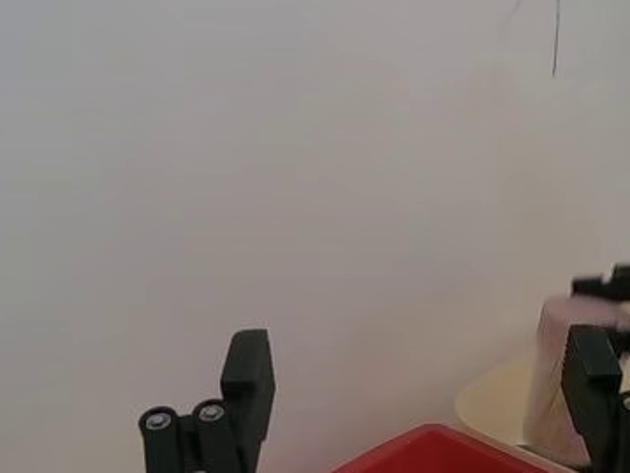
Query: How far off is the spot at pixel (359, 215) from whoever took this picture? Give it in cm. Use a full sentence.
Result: From where the picture was taken, the spot at pixel (359, 215) is about 52.1 cm away.
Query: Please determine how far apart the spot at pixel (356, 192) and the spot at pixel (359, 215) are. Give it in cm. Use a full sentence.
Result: The 3D distance between the spot at pixel (356, 192) and the spot at pixel (359, 215) comes to 1.8 cm.
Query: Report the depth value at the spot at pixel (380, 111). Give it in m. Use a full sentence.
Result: The spot at pixel (380, 111) has a depth from the camera of 0.518 m.
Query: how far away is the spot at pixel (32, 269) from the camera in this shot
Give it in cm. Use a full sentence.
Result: From the viewpoint of this photo, the spot at pixel (32, 269) is 38.6 cm away.
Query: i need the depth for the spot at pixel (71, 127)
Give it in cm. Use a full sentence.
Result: In this image, the depth of the spot at pixel (71, 127) is roughly 39.1 cm.
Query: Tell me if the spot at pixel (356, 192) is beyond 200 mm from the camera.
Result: Yes.
